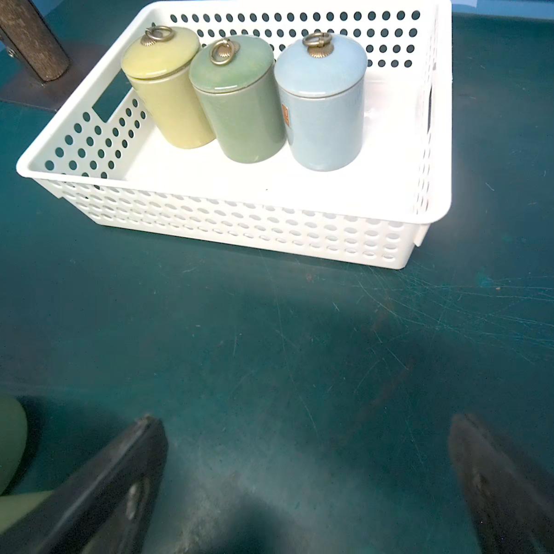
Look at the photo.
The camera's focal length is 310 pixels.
Side of the white basket at (355, 214) with respect to the end effector: left or right? Answer in a sentence.
Answer: For alignment with the white basket at (355, 214), the direction of travel is right.
On which side, left or right, of the fingers is the blue canister at (322, 66)? Answer in a sentence.
Answer: Relative to the gripper, the blue canister at (322, 66) is on the right.
In the wrist camera's image, what's the vertical gap between the blue canister at (322, 66) and the gripper's pointing direction? No need to be exact. Answer in a sentence.
Answer: In the tool frame, the up-or-down offset from the tool line to the blue canister at (322, 66) is 0.11 metres up.
What's the forward offset of the white basket at (355, 214) from the fingertips along the tool axis? No need to be exact. Answer in a sentence.
Answer: The remaining forward travel before the fingers are even with the white basket at (355, 214) is 0.14 metres.
